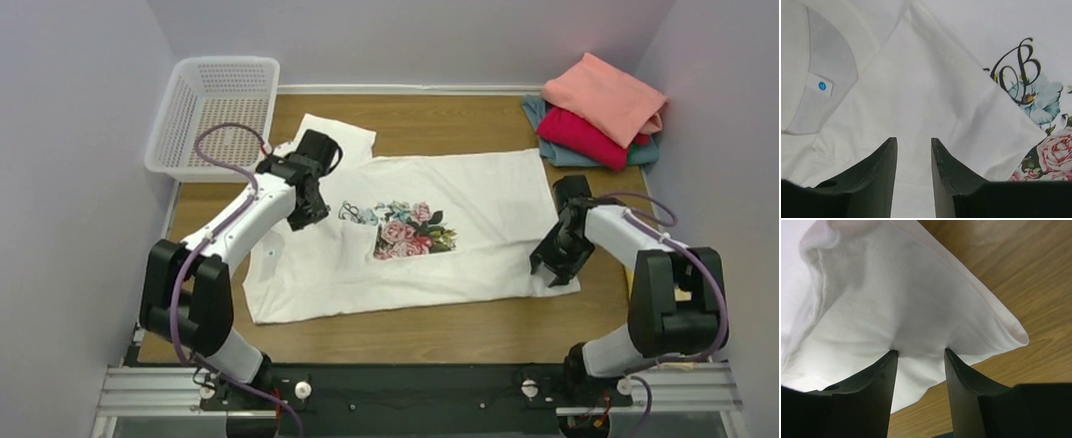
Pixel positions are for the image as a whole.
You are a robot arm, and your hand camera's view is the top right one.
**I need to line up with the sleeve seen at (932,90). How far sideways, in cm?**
1.7 cm to the right to line up with the sleeve seen at (932,90).

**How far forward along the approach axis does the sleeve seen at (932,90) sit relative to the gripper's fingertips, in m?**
About 0.080 m.

